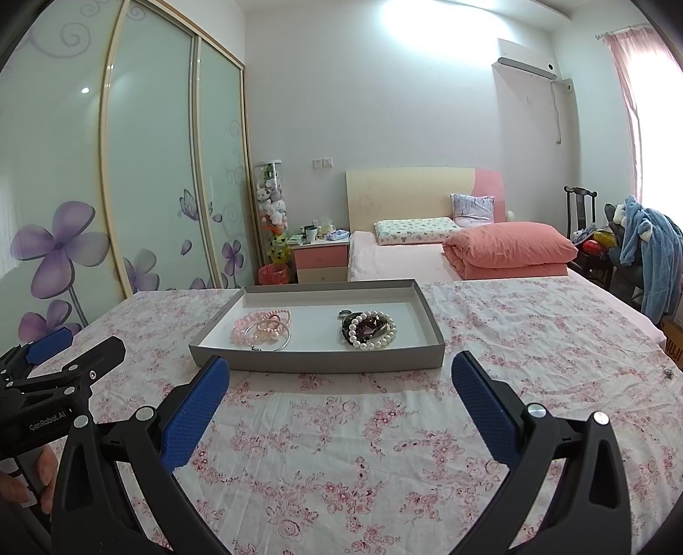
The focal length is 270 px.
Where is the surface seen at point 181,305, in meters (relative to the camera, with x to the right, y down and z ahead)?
(-0.353, 0.062, 0.517)

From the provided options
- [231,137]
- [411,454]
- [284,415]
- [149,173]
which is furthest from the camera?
[231,137]

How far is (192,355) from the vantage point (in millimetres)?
311

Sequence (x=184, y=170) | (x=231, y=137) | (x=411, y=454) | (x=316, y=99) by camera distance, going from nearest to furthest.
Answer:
(x=411, y=454), (x=184, y=170), (x=231, y=137), (x=316, y=99)

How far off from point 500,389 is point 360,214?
2.267m

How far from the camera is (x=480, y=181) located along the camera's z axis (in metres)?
2.092

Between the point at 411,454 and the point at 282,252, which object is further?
the point at 282,252

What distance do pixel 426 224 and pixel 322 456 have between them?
6.580ft

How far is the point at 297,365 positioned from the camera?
11.67 inches

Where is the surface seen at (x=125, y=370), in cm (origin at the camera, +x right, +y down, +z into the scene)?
(-33.2, 14.4, 29.4)

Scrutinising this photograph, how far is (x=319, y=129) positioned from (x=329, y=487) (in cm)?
244.3

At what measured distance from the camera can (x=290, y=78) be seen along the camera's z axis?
1935 millimetres

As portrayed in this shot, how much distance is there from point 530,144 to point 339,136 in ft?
6.356

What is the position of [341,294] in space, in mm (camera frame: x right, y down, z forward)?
(0, 31, 481)

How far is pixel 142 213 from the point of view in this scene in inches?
39.59

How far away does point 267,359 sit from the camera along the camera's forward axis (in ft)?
0.975

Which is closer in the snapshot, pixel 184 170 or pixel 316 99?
pixel 184 170

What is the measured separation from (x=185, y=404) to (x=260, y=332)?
0.319 meters

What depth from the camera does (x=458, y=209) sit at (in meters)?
2.088

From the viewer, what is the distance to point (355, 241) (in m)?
2.070

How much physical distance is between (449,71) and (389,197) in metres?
1.442

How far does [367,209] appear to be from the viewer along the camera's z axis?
225.0cm
